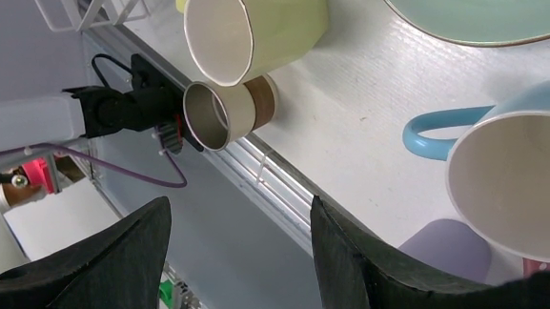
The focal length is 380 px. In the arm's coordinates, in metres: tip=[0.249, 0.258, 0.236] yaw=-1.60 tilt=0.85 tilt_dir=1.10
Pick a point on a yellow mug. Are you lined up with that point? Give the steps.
Yellow mug: pixel (250, 22)
Spot straight below the gripper: (460, 74)
Error right in the picture ≈ -0.109 m
Error up in the picture ≈ 0.037 m
Picture right, in the arm's axes = (cos(yaw), sin(yaw)) = (cos(-1.60), sin(-1.60)) = (-0.029, -1.000)
Picture up, in the arm's axes = (-sin(yaw), cos(yaw)) = (1.000, -0.029)
Move = error right · picture right + error up · picture up = -0.109 · (-0.029, -1.000) + 0.037 · (1.000, -0.029) = (0.040, 0.108) m
Target = tip + move = (0.249, 0.258) + (0.040, 0.108) = (0.289, 0.366) m
Length of the move = √(0.040² + 0.108²) = 0.115 m
Lined up (within 0.02 m)? 0.115 ≥ 0.02, so no
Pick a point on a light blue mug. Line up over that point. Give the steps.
Light blue mug: pixel (498, 162)
Spot straight below the gripper: (460, 74)
Error right in the picture ≈ 0.053 m
Error up in the picture ≈ -0.029 m
Picture right, in the arm's axes = (cos(yaw), sin(yaw)) = (cos(-1.60), sin(-1.60)) = (-0.029, -1.000)
Picture up, in the arm's axes = (-sin(yaw), cos(yaw)) = (1.000, -0.029)
Move = error right · picture right + error up · picture up = 0.053 · (-0.029, -1.000) + (-0.029) · (1.000, -0.029) = (-0.031, -0.052) m
Target = tip + move = (0.249, 0.258) + (-0.031, -0.052) = (0.218, 0.206) m
Length of the move = √((-0.031)² + (-0.052)²) = 0.061 m
Lined up already (within 0.02 m)? 0.061 ≥ 0.02, so no
